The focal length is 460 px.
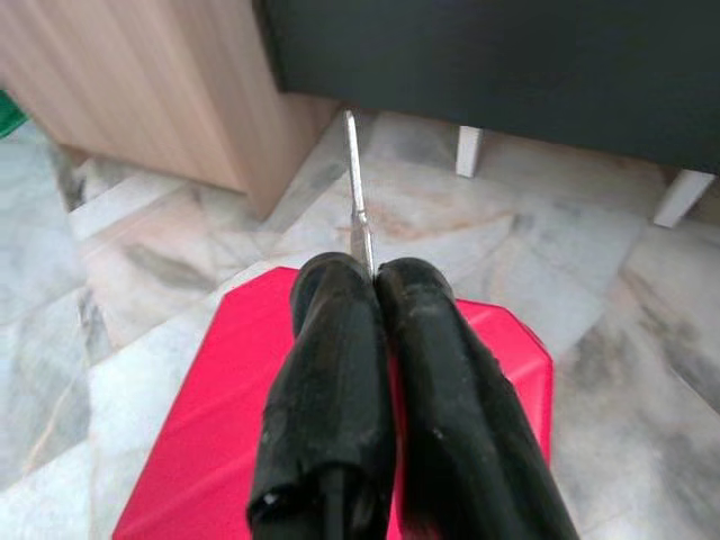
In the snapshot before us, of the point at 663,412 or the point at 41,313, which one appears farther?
the point at 41,313

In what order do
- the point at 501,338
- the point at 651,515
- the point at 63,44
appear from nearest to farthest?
the point at 501,338, the point at 651,515, the point at 63,44

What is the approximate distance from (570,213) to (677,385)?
357 millimetres

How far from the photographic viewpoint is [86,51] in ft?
2.432

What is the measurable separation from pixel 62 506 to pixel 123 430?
130 millimetres

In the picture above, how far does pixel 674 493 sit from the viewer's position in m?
0.630

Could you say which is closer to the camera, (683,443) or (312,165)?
(683,443)

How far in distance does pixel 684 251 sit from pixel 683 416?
31.7cm

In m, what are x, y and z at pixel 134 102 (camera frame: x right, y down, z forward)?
(-0.399, -0.294, 0.805)

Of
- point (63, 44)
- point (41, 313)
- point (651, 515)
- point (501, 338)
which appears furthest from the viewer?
point (41, 313)

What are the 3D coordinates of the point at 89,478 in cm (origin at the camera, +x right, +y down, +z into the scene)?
(-43.1, 33.9, 72.8)

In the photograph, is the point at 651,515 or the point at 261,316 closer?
the point at 261,316

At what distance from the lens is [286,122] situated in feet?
3.039

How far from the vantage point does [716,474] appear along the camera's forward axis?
2.094 feet

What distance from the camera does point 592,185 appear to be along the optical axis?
924mm

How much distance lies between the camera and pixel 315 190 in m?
1.004

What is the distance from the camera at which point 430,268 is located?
89 mm

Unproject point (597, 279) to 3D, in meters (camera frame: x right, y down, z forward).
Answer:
(0.435, 0.022, 0.819)

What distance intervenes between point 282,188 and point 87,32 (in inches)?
17.13

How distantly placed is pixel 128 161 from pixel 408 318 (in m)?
1.082

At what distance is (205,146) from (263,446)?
851mm

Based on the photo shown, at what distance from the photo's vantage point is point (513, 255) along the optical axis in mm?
859

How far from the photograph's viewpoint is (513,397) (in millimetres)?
64
